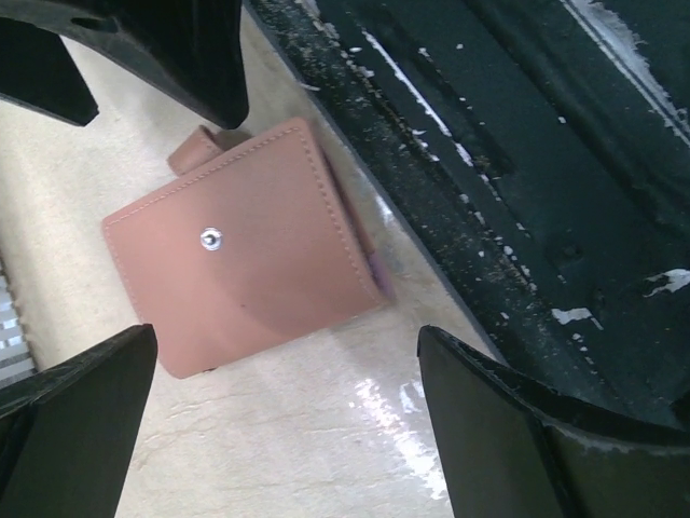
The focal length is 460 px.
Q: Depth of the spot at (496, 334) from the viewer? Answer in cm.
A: 17.5 cm.
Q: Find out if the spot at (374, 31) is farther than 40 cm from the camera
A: No.
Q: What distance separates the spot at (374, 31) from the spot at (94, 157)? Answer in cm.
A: 14.6 cm.
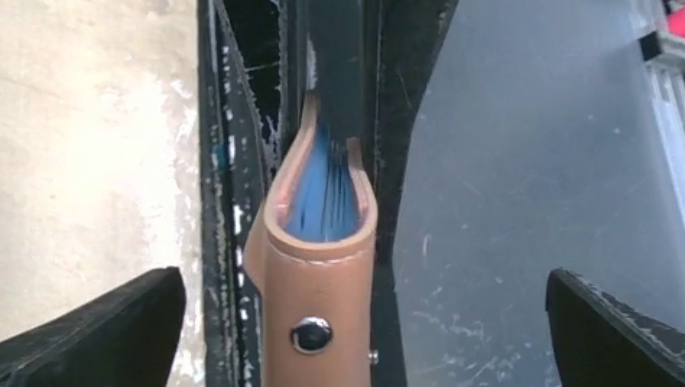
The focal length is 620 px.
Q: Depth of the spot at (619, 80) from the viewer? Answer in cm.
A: 65.6 cm.
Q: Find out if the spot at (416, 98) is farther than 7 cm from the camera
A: Yes.
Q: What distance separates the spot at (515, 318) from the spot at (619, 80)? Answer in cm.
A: 33.2 cm.
